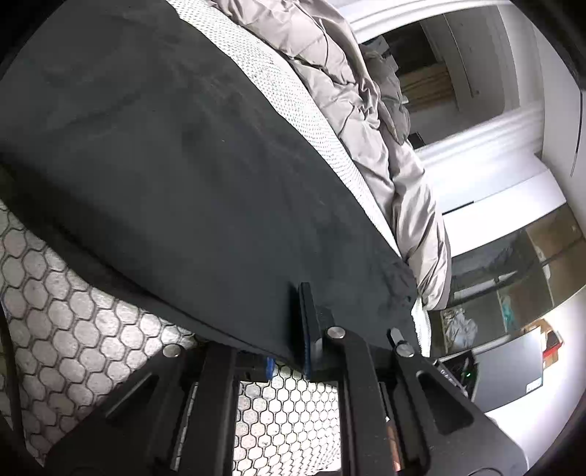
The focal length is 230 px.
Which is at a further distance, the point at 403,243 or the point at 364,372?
the point at 403,243

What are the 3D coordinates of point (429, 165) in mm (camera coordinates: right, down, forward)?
(1475, -676, 1887)

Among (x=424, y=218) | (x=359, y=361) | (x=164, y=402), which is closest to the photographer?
(x=164, y=402)

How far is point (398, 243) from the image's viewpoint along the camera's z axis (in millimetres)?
754

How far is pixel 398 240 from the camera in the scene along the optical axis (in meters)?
0.751

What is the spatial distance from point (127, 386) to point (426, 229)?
2.930 ft

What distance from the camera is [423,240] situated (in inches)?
28.49

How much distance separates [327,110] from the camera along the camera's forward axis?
58.5cm

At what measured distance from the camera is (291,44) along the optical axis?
457 millimetres

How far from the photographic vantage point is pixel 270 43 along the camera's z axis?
0.427m

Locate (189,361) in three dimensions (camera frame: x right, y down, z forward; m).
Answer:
(-0.036, 0.048, 0.067)

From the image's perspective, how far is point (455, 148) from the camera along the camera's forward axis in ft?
5.607

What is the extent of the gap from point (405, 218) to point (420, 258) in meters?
0.169

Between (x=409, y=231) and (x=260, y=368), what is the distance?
0.804 meters

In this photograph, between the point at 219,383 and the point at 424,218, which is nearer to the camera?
the point at 219,383

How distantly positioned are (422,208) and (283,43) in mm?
714

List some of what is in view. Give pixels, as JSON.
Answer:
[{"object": "hexagon-patterned bedcover", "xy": [66, 322]}, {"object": "rumpled grey duvet", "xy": [359, 121]}]

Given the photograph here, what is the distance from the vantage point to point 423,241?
2.362ft
